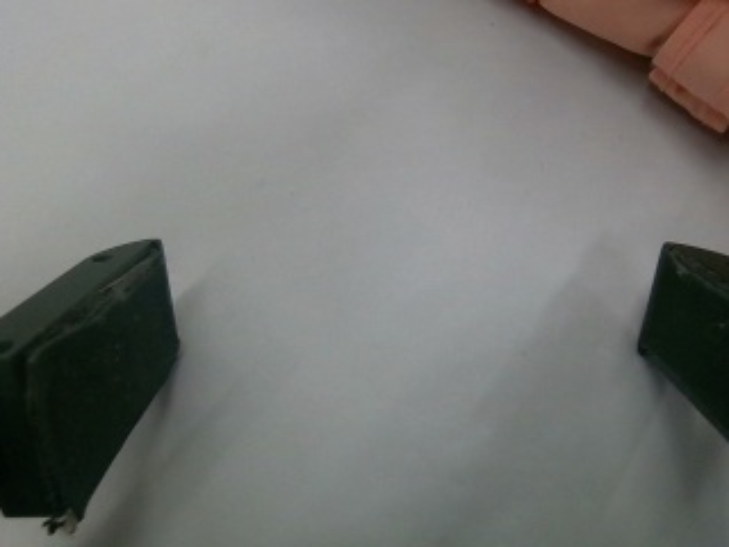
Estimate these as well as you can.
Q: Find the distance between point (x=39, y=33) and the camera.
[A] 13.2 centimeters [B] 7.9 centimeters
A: A
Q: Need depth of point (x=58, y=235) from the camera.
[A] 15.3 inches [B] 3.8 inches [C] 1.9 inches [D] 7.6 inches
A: B
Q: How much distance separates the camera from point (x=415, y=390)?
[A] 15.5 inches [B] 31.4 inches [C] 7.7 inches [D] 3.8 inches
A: D
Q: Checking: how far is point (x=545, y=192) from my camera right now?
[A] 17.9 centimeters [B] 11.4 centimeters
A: B
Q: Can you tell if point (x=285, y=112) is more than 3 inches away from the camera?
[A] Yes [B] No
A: A
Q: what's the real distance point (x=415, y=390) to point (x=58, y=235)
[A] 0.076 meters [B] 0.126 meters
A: A
